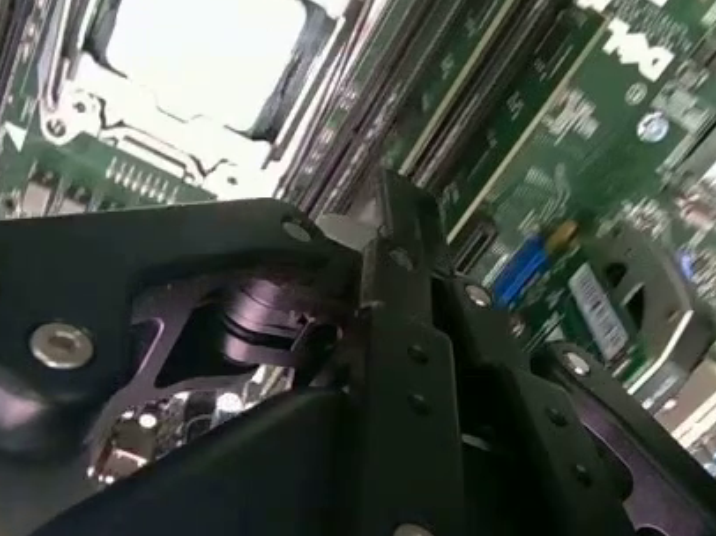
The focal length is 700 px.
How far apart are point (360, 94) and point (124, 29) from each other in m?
0.064

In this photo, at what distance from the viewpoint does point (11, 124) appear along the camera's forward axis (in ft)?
0.650

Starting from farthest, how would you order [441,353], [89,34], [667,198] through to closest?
[667,198] > [89,34] > [441,353]

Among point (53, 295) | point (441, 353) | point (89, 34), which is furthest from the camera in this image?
point (89, 34)

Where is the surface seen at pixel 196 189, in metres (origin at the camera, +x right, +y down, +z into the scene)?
(-0.049, -0.024, 0.210)

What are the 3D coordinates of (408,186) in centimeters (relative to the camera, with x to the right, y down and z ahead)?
(1.2, -1.9, 16.3)

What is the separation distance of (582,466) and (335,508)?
0.119ft

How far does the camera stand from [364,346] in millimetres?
96

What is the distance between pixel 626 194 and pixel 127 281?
0.166 meters

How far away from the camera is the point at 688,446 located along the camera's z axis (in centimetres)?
26.1

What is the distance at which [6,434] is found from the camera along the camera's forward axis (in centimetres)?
6.8

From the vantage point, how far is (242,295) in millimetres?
112

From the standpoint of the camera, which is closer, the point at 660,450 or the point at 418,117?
the point at 660,450

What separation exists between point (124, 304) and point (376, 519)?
38 millimetres

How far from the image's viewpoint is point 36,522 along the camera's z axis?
0.065m

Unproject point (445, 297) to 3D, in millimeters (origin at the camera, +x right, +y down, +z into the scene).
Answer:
(16, 5, 132)

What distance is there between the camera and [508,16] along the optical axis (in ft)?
0.587

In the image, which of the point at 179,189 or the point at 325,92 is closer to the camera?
the point at 325,92

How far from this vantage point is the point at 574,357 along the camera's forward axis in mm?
127

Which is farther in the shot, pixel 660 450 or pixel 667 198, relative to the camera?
pixel 667 198

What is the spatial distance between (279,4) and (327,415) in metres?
0.123

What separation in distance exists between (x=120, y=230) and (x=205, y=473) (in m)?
0.039

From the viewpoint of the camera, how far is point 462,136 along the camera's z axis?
0.197 m
